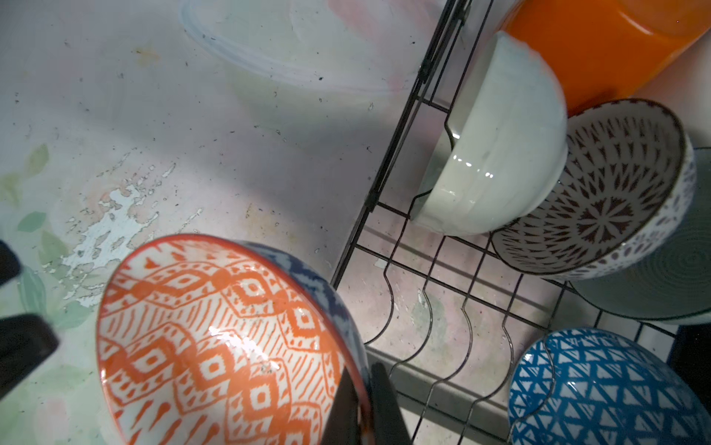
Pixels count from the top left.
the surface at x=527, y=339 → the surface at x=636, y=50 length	8.1 inches
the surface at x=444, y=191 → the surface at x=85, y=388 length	13.8 inches
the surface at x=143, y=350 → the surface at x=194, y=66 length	9.7 inches
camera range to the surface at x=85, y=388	9.0 inches
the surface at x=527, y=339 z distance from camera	8.8 inches
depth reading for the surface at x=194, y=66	9.6 inches
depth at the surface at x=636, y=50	5.7 inches
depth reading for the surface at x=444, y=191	5.4 inches
